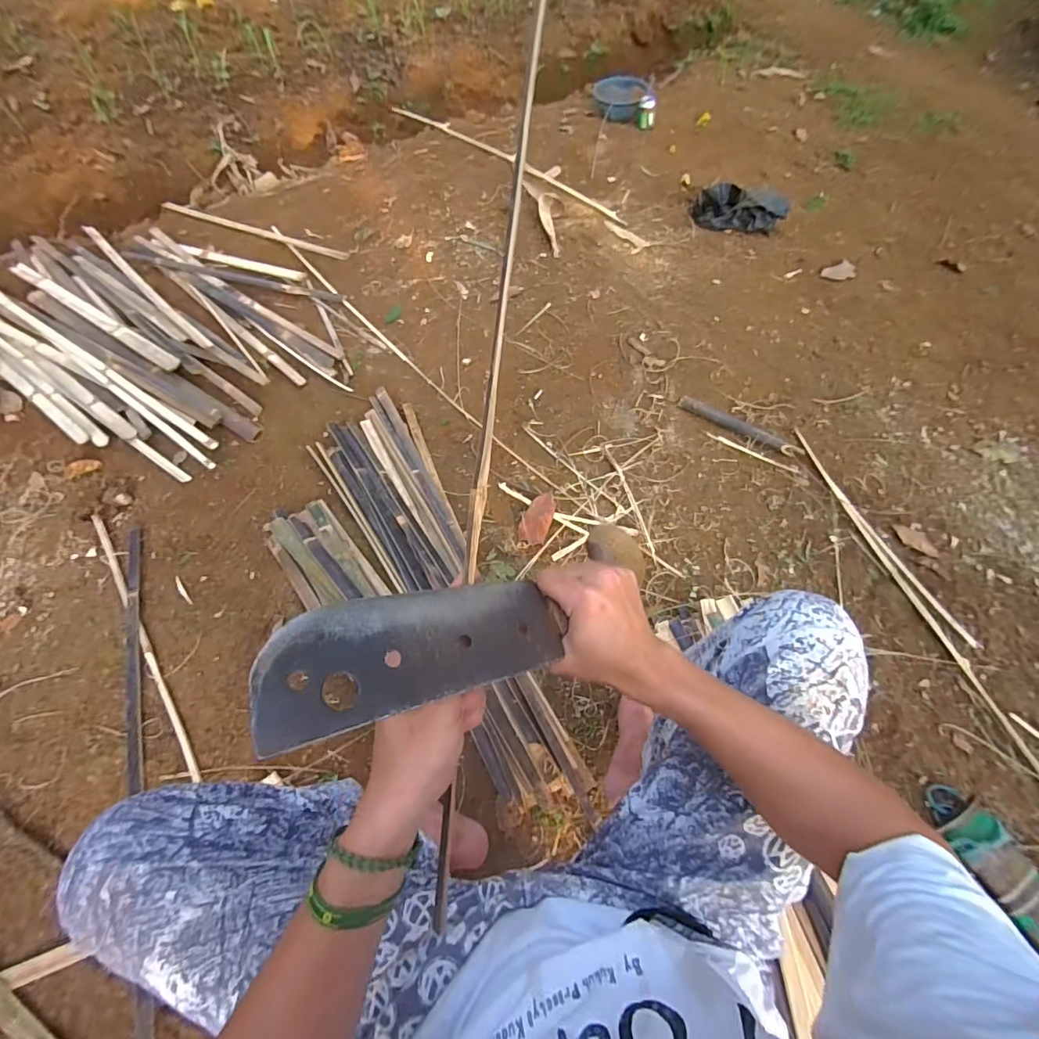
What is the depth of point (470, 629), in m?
0.34
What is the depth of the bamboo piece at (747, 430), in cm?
120.2
